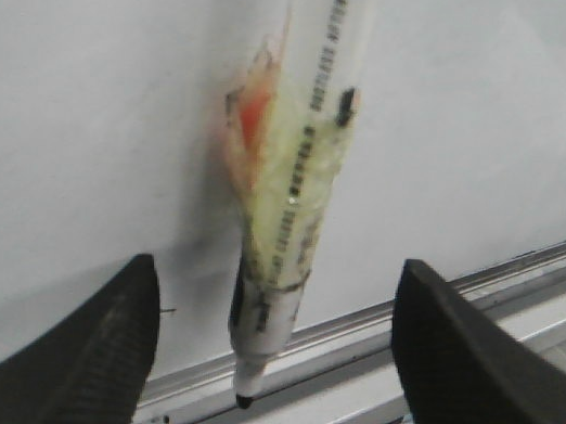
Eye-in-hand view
**Question:** Tell me the end-effector-frame translation to the marker at (292, 114).
**Answer:** 0.2 cm right, 4.8 cm up, 2.3 cm back

